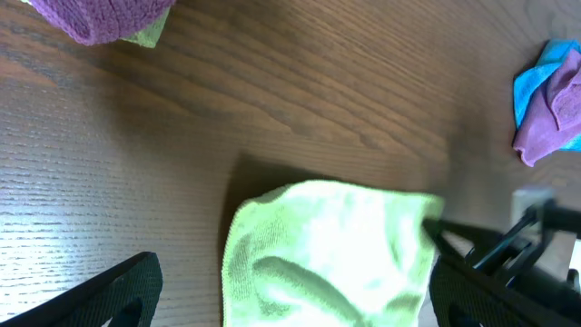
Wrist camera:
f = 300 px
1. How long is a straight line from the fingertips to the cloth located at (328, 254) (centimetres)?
20.7 cm
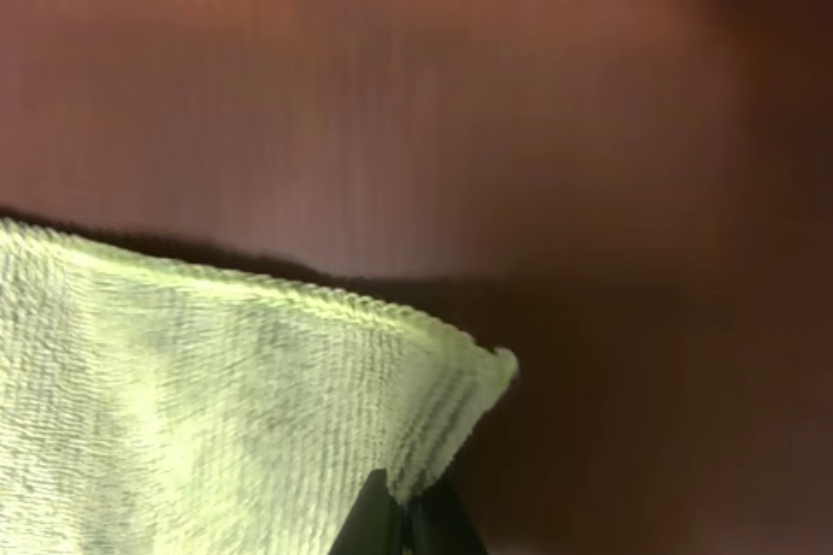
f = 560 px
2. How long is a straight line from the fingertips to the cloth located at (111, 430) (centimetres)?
5.8 cm
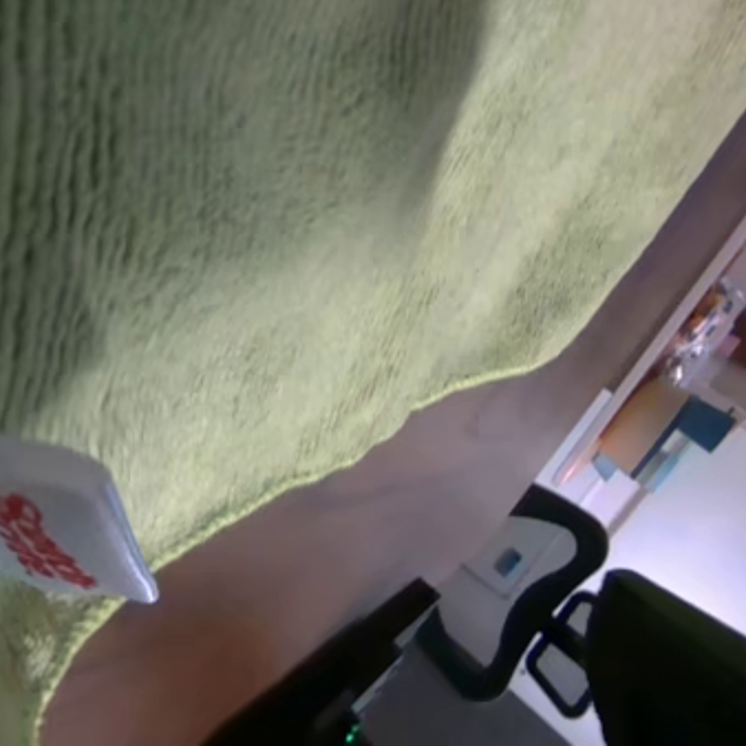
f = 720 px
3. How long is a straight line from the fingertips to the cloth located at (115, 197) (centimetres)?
5.6 cm
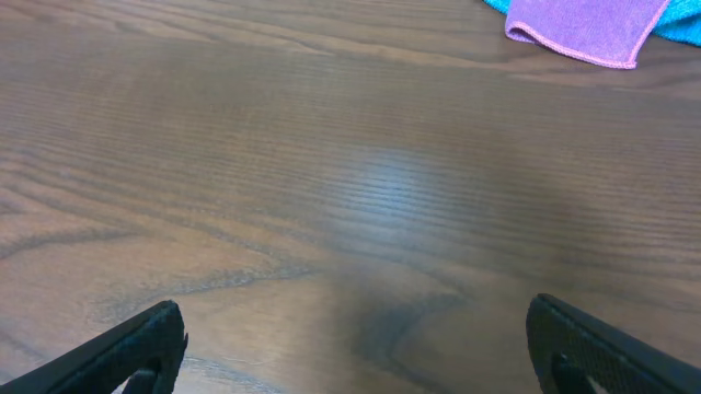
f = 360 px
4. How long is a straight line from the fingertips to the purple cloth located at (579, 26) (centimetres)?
30.4 cm
